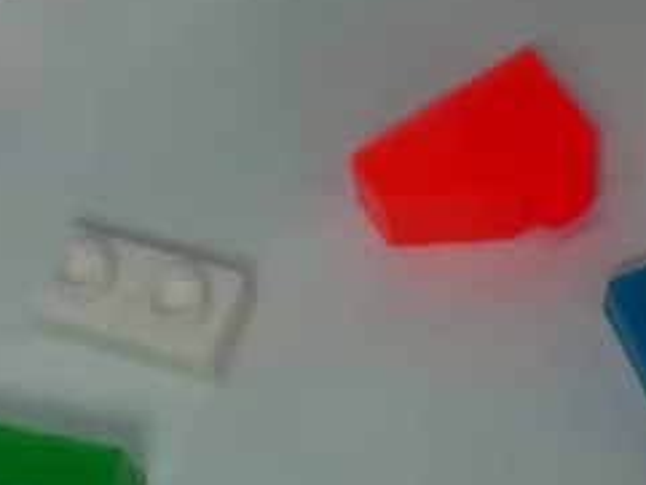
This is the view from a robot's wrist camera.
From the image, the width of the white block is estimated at 19 millimeters.
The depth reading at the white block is 245 millimeters.
